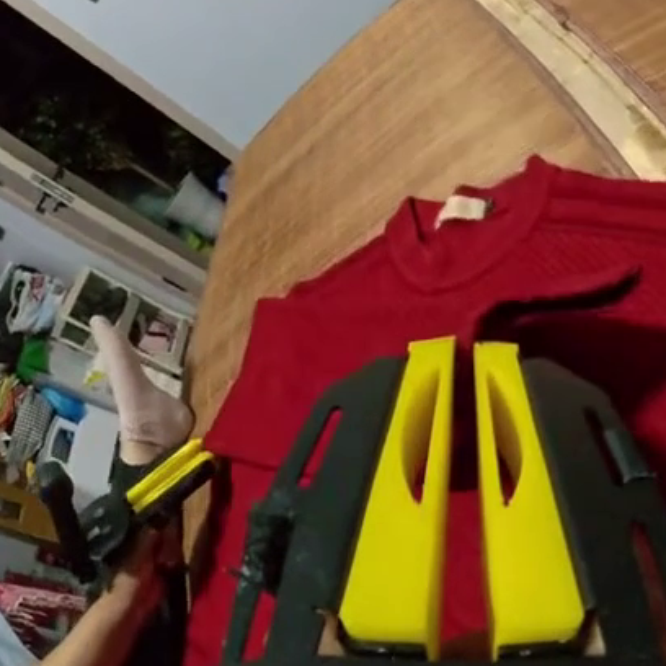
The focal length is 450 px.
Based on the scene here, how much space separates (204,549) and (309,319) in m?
0.33

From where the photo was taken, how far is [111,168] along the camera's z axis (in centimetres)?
315.7

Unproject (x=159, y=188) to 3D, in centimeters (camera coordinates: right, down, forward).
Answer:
(-138.6, -109.8, 342.5)

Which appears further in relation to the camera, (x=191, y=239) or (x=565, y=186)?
(x=191, y=239)

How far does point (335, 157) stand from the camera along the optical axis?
2.542 feet

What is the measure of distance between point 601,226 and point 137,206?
11.915 ft

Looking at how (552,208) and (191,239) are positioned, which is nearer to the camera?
(552,208)

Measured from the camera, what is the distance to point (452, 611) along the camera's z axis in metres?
0.25

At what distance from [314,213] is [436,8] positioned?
52.2 centimetres

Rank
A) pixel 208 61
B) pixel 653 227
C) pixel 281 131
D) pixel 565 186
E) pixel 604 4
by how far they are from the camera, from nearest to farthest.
pixel 653 227 < pixel 565 186 < pixel 604 4 < pixel 281 131 < pixel 208 61

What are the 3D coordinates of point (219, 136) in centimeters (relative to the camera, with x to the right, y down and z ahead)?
(-54.6, -87.2, 198.2)

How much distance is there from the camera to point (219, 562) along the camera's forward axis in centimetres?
52.3

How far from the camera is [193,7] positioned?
1463 mm

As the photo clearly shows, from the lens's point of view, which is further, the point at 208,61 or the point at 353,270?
the point at 208,61

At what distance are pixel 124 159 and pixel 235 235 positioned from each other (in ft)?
9.17

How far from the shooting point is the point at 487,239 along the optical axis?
1.233 feet

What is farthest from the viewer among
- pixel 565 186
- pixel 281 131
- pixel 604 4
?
pixel 281 131

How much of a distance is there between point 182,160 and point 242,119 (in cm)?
179.2

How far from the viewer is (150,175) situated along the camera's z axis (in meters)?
3.35

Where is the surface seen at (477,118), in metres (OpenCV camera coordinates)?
(0.158, -0.259, 0.490)

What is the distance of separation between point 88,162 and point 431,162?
125.87 inches

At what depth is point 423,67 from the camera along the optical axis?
2.242 feet

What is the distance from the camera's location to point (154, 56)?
1.65 m
